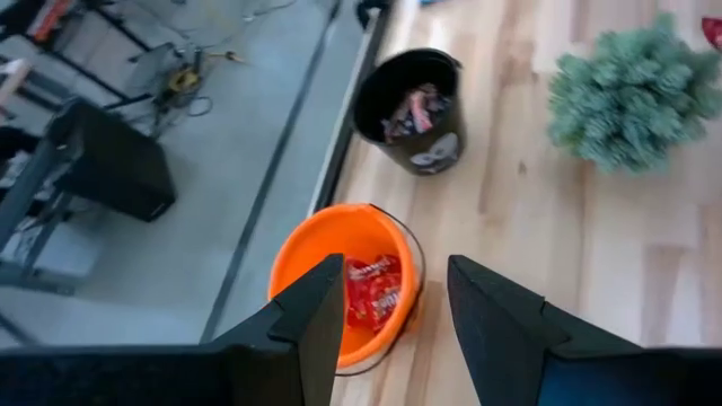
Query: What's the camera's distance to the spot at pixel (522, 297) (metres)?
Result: I'd estimate 0.077 metres.
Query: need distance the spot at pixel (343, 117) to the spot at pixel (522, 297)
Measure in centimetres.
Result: They're about 59.0 centimetres apart.
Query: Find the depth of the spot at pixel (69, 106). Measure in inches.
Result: 84.3 inches or so.
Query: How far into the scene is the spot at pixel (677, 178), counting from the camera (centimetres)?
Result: I'd estimate 38.5 centimetres.
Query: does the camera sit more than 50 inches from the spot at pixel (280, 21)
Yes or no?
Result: yes
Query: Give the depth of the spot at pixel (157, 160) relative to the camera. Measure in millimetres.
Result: Somewhere near 2418 millimetres.
